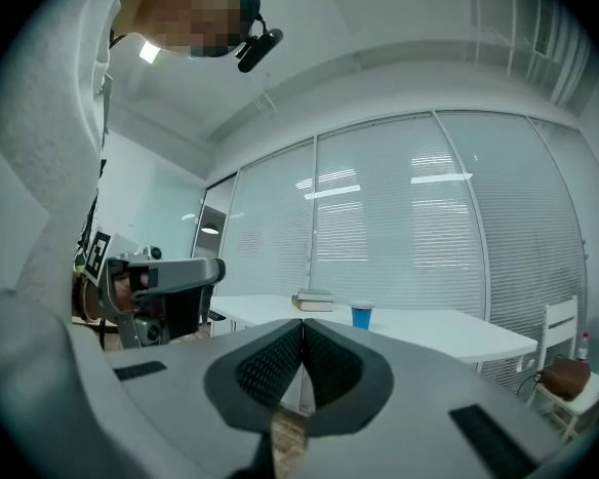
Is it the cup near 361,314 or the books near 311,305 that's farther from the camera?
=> the books
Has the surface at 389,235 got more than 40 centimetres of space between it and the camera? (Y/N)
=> Y
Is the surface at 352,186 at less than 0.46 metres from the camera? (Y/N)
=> N
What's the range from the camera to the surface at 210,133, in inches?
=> 92.9 inches
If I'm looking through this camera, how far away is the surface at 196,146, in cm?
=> 229.4 centimetres
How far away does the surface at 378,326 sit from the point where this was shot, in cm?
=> 45.9 centimetres
